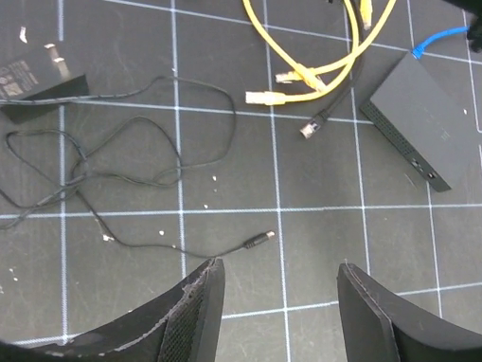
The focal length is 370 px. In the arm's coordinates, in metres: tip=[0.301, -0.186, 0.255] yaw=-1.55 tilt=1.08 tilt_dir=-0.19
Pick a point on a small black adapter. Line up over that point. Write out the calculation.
Small black adapter: at (46, 72)
Where the gripper would land: (195, 281)
Gap right in the image ~ -0.134 m
Gap up in the image ~ 0.167 m
Image right, in the arm's axes = (cos(yaw), sin(yaw)) = (cos(-1.55), sin(-1.55)) = (0.021, -1.000)
Image up, in the arm's axes = (-sin(yaw), cos(yaw)) = (1.000, 0.021)
Move = gap right * image right + gap up * image up = -0.134 * (0.021, -1.000) + 0.167 * (1.000, 0.021) = (0.164, 0.138) m
New position = tip + move = (0.301, -0.186) + (0.164, 0.138) = (0.465, -0.048) m
Distance to move = sqrt(0.164**2 + 0.138**2) = 0.214 m
Lined up before the move (within 0.02 m)? 0.214 >= 0.02, so no
